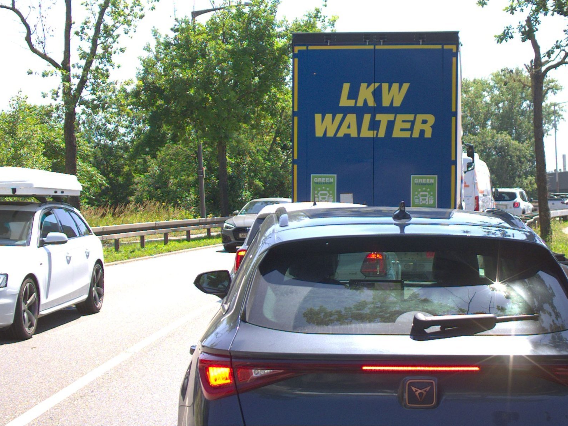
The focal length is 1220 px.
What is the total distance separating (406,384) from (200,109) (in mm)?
37020

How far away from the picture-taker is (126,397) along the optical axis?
9.15 metres

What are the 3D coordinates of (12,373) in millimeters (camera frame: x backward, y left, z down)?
(-10360, 2307, 1355)

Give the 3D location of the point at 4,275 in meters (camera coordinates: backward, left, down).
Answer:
(-12.71, 2.92, 0.65)

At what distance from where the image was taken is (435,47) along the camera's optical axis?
18524mm

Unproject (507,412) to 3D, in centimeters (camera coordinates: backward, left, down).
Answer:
(-385, -71, 63)

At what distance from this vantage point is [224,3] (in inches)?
1599

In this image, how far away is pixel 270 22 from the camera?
128ft

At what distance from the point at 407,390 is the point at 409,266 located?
58 cm

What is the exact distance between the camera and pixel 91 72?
90.0 ft

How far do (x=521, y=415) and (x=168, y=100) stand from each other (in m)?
36.4

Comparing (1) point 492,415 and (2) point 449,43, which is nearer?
(1) point 492,415

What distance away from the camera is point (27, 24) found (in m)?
27.9

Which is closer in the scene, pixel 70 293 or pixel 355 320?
pixel 355 320

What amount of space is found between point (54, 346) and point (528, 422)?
877 cm

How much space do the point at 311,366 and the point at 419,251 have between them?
64 cm

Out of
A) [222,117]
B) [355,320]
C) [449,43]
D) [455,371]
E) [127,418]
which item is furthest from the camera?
[222,117]

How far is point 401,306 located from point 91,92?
80.9ft

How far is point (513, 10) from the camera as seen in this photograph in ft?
50.9

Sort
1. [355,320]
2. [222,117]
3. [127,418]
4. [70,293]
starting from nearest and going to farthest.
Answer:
[355,320], [127,418], [70,293], [222,117]

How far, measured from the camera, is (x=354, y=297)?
4.17m

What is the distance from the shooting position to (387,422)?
390cm

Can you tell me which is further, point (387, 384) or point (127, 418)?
point (127, 418)
